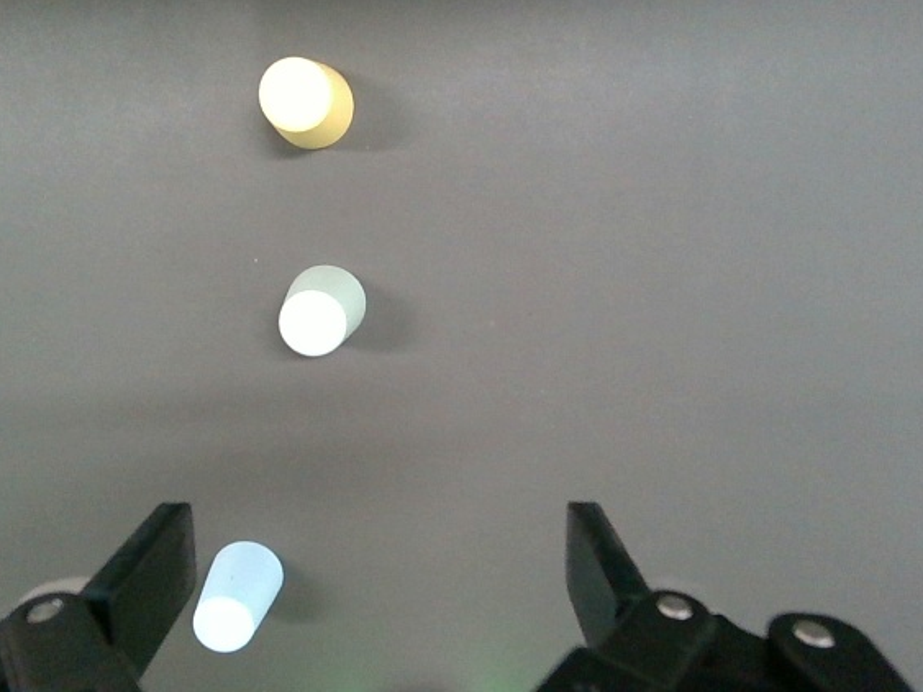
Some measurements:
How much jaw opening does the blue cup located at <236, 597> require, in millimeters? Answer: The blue cup located at <236, 597>: about 66 mm.
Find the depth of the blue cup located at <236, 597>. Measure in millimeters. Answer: The depth is 584 mm.
